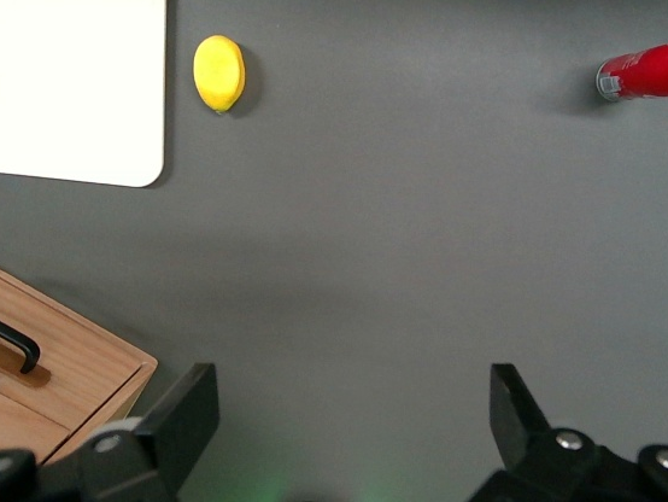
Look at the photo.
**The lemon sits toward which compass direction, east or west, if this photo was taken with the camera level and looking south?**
east

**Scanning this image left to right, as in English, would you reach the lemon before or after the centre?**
before

